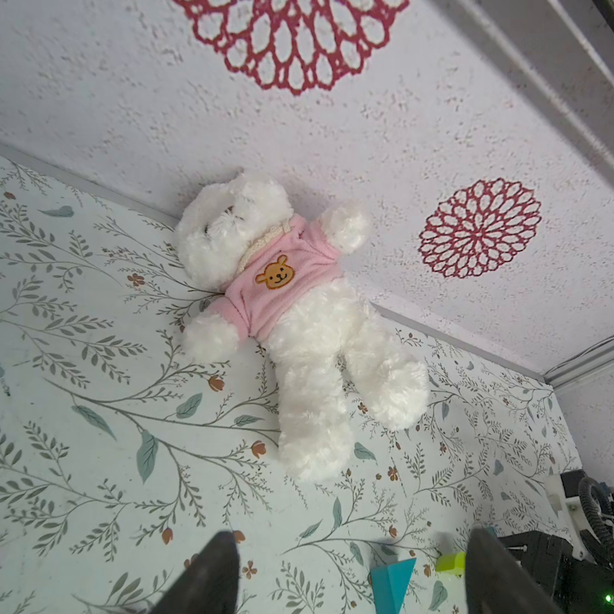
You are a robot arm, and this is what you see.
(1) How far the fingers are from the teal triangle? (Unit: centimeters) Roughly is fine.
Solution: 31 centimeters
